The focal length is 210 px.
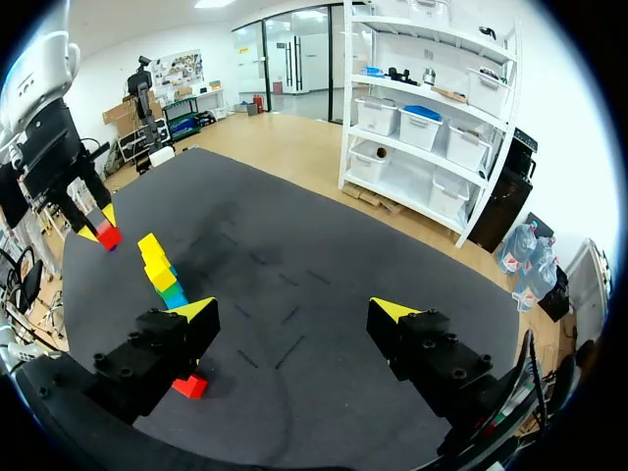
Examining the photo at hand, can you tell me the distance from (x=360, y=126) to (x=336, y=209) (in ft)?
3.815

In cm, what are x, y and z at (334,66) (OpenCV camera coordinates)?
(50.9, -253.6, 247.0)

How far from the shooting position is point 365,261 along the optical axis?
1.105ft

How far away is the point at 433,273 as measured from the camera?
0.309 meters

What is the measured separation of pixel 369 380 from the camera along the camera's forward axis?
0.201m

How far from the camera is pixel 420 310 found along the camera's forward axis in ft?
0.866

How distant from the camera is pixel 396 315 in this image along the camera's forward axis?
0.262ft

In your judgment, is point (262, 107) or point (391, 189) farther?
point (262, 107)

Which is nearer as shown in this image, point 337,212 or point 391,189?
point 337,212

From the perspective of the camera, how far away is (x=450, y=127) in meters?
0.884

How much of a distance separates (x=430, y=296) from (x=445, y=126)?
142.4 centimetres

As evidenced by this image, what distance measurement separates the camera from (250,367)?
218 millimetres

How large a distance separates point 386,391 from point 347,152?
157.9 cm

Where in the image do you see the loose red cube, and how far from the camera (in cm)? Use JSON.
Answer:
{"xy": [190, 386], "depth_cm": 16.6}

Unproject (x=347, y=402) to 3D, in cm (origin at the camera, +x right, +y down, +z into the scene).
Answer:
(5.6, 21.1, 18.1)

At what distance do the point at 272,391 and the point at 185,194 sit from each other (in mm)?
501

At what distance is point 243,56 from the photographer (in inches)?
116.77

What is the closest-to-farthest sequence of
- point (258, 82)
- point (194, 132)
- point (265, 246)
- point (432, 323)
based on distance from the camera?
point (432, 323)
point (265, 246)
point (194, 132)
point (258, 82)
